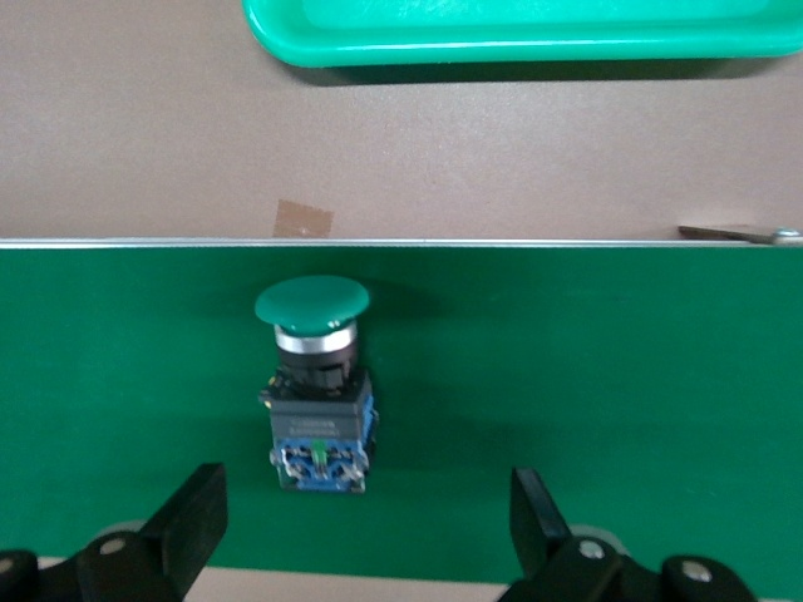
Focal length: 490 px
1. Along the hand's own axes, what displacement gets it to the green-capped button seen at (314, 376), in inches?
0.8 in to the left, then 1.3 in up, then 0.3 in forward
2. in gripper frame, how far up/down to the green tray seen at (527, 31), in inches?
6.8 in up
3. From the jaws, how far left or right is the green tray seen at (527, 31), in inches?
2.6 in to the right
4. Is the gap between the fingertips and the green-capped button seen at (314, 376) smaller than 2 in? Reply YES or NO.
YES
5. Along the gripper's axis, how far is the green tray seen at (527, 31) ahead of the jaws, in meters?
approx. 0.066 m
